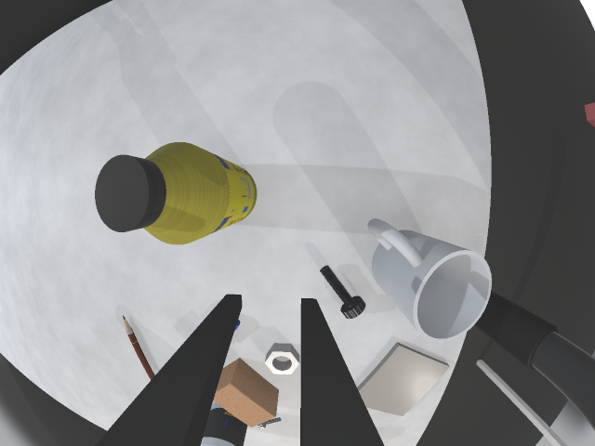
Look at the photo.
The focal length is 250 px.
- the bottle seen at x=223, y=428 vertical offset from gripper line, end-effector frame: 23 cm down
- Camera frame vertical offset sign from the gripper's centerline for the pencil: down
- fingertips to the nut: 19 cm
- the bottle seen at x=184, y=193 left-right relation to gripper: left
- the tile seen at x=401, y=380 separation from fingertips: 26 cm
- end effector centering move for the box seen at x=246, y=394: 4 cm to the left, 16 cm down
